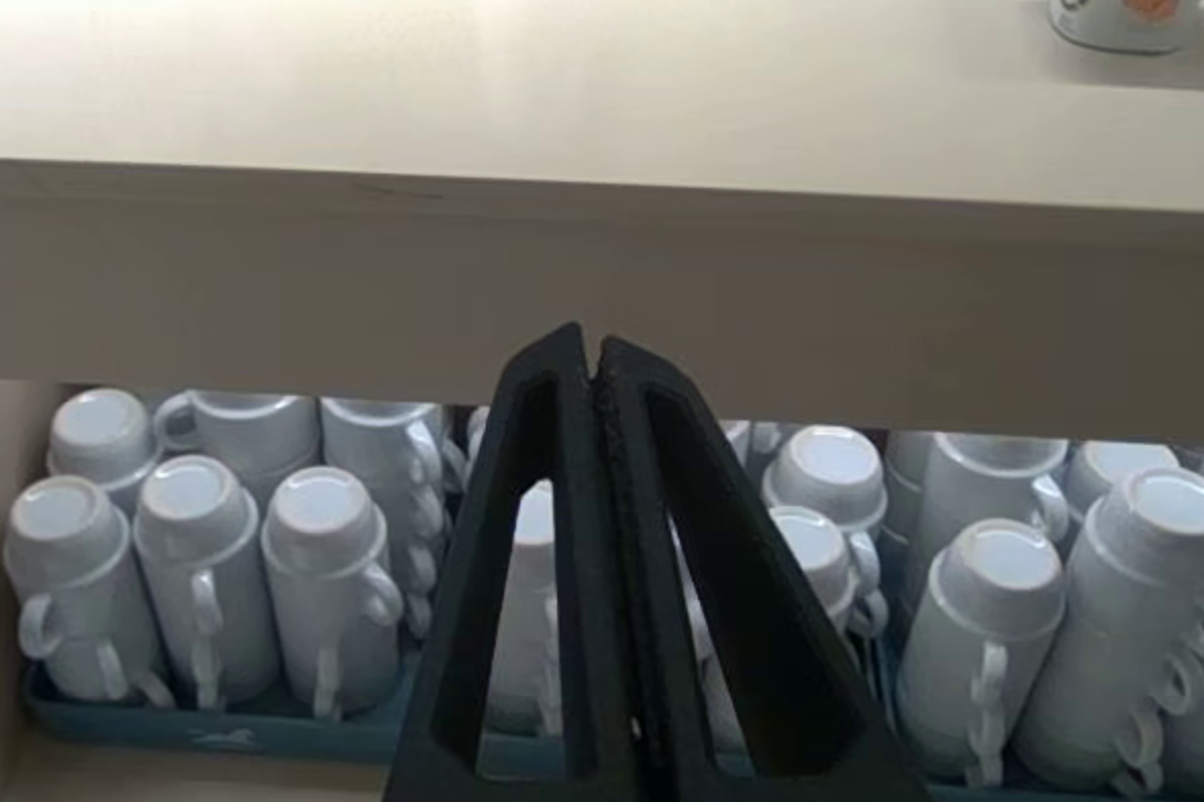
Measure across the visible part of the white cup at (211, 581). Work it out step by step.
True size ≈ 6.6 cm
Opposite edges: (150, 591), (265, 573)
Size in the image = √((265 - 150)² + (591 - 573)²) = 116 px
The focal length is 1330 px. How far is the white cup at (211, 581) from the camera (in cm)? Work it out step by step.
Depth = focal length × true size / size in the image = 1330 × 6.6 / 116 = 75.7 cm
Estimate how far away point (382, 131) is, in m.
0.437
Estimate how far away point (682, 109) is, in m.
0.445
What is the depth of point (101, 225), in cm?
44.6
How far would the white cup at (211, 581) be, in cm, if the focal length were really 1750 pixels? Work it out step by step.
Depth = focal length × true size / size in the image = 1750 × 6.6 / 116 = 99.6 cm
